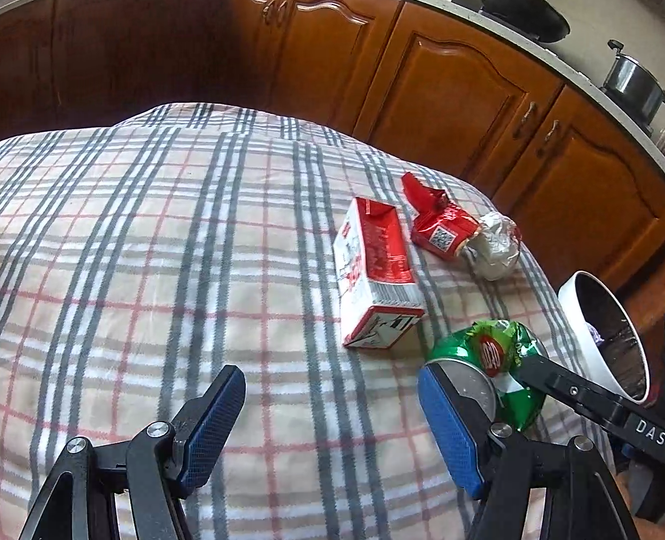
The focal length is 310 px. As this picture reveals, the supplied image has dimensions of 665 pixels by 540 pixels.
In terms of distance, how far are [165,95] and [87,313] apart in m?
1.421

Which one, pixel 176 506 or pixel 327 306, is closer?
pixel 176 506

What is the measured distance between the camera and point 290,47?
858mm

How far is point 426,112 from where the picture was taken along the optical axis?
0.737 m

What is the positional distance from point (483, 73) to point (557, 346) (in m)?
0.683

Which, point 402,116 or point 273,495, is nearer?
point 273,495

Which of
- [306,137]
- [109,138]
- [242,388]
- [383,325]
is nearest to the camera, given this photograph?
[242,388]

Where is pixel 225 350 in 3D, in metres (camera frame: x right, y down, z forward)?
(-0.058, 0.043, 0.156)

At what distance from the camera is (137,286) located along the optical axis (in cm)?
16.2

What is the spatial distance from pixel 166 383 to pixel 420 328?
0.165m

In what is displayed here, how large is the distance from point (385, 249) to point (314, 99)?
938 millimetres

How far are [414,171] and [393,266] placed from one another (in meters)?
0.230

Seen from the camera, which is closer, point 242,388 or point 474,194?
point 242,388

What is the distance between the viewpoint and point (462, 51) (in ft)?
1.911

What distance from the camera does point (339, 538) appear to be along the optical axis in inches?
4.16

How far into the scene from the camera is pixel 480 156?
0.705 metres

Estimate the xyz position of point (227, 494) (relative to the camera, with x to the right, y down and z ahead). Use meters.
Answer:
(-0.049, 0.102, 0.108)

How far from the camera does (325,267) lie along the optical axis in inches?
8.56

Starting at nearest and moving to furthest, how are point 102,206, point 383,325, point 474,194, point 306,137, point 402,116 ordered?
point 383,325
point 102,206
point 474,194
point 306,137
point 402,116

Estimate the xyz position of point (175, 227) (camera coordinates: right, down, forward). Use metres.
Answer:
(-0.112, -0.032, 0.200)

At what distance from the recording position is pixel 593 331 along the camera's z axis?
261 mm

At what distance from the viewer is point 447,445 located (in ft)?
0.264

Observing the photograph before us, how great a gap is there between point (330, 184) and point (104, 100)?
1290mm
